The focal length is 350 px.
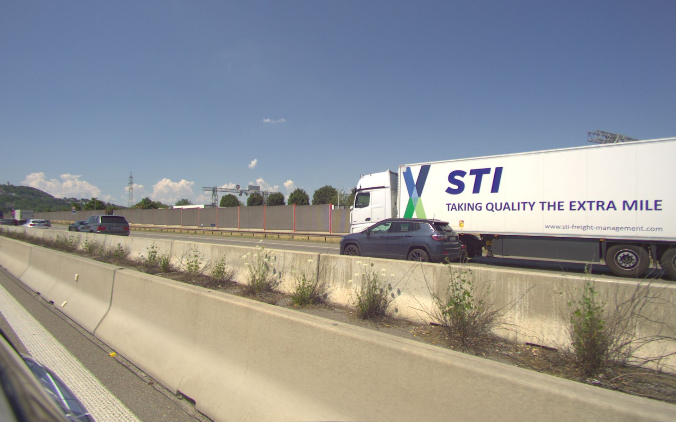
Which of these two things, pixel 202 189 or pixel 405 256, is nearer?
pixel 405 256

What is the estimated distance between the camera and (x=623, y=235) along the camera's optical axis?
10.5 meters

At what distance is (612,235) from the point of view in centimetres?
1068

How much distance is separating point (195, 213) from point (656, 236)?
195ft

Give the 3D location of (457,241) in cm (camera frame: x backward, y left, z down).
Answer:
(-1009, -360, 89)

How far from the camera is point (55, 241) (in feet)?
63.4

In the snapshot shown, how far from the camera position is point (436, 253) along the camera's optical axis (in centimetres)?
1056

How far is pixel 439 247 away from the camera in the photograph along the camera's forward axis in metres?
10.4

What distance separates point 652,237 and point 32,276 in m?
15.9

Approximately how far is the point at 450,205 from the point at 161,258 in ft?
34.6

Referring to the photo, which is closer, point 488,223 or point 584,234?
point 584,234

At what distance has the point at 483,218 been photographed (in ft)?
43.1

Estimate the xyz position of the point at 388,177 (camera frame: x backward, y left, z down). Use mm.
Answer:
(-16113, -2578, -1462)

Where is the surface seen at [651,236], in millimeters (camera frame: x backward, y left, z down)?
(-10074, -9150, 733)

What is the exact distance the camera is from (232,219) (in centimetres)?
5217

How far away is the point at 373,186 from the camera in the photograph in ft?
54.5

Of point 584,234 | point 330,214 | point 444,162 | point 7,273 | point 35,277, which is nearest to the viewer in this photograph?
point 35,277

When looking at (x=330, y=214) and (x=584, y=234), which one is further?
(x=330, y=214)

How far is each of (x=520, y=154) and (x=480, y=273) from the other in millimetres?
4733

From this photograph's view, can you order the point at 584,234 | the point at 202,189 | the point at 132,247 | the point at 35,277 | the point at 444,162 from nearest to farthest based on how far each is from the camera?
1. the point at 35,277
2. the point at 584,234
3. the point at 132,247
4. the point at 444,162
5. the point at 202,189

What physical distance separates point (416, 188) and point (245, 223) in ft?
127

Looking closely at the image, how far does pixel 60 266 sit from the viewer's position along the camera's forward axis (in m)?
6.74

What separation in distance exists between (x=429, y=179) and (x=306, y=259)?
607 centimetres
